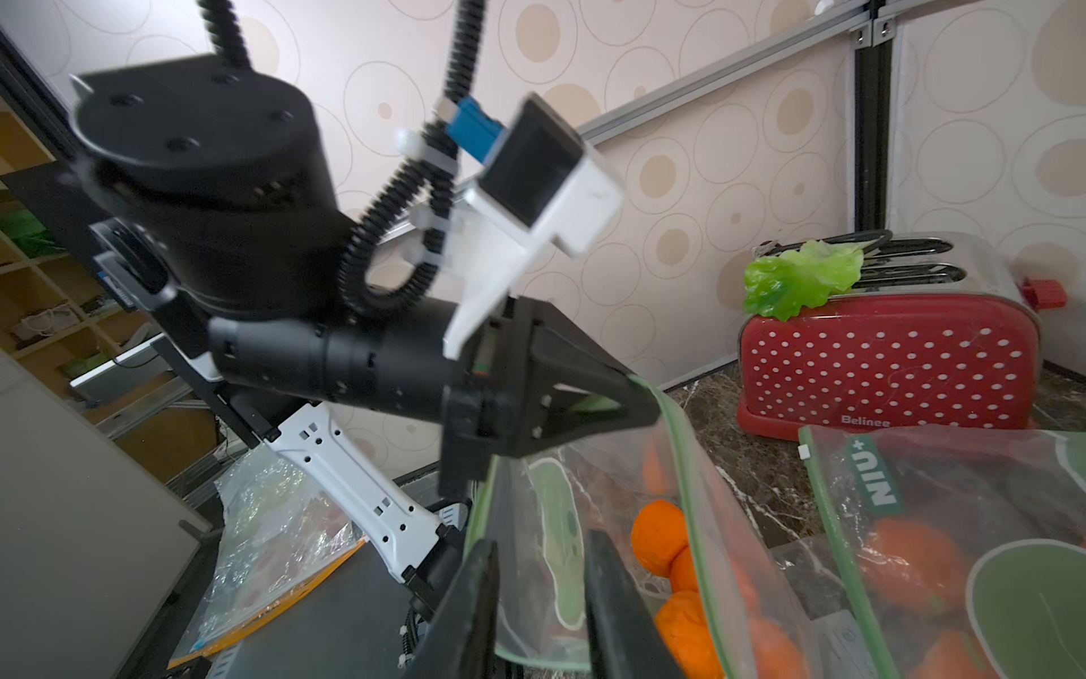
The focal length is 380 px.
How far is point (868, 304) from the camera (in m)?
0.388
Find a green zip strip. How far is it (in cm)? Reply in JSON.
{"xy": [843, 555], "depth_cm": 33.0}
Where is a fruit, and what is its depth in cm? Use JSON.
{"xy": [914, 564], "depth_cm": 30.2}
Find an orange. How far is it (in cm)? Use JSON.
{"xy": [692, 652], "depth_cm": 13.2}
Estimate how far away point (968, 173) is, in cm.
50.2
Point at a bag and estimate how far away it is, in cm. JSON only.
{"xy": [952, 510], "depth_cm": 30.5}
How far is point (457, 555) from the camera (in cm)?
40.5
